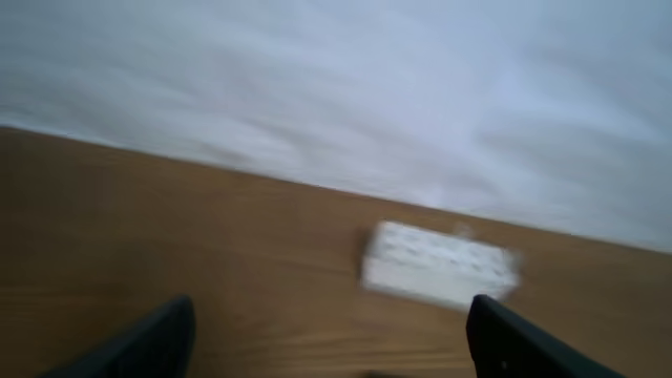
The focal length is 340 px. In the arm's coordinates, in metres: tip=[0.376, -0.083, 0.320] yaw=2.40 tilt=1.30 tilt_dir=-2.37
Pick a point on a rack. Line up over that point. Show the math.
Rack: at (439, 266)
Going straight down, the gripper lands: below the picture
Gap right in the picture ≈ 0.186 m
Gap up in the picture ≈ 0.211 m
Picture right, in the arm's axes = (cos(yaw), sin(yaw)) = (cos(2.40), sin(2.40)) = (-0.737, 0.675)
Picture up, in the arm's axes = (-sin(yaw), cos(yaw)) = (-0.675, -0.737)
Move = gap right * picture right + gap up * picture up = 0.186 * (-0.737, 0.675) + 0.211 * (-0.675, -0.737) = (-0.280, -0.030) m
New position = tip + move = (0.376, -0.083) + (-0.280, -0.030) = (0.096, -0.113) m
Distance to move = sqrt((-0.280)^2 + (-0.030)^2) = 0.282 m
Already lined up (within 0.02 m)? 0.282 >= 0.02, so no
